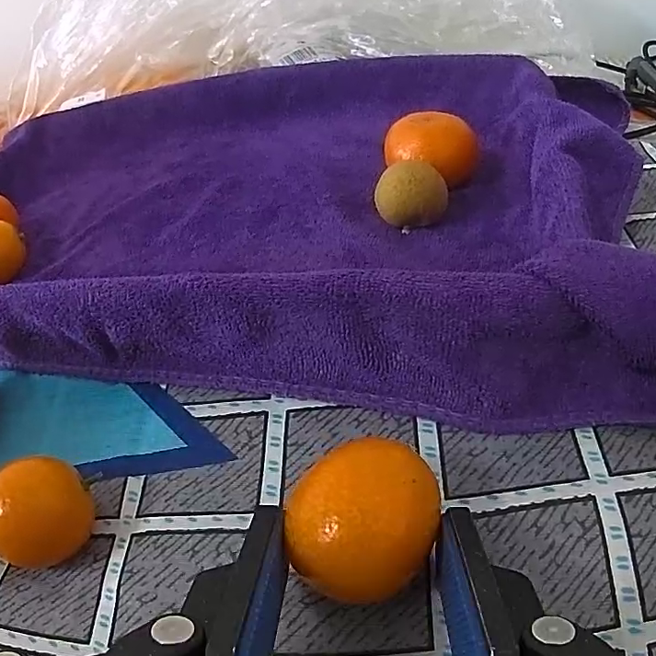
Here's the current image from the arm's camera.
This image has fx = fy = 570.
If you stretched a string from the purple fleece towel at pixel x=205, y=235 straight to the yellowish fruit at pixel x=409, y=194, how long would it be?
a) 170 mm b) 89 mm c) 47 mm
b)
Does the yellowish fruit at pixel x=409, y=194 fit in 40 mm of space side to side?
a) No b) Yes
b)
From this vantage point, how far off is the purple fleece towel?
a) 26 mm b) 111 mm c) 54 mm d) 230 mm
d)
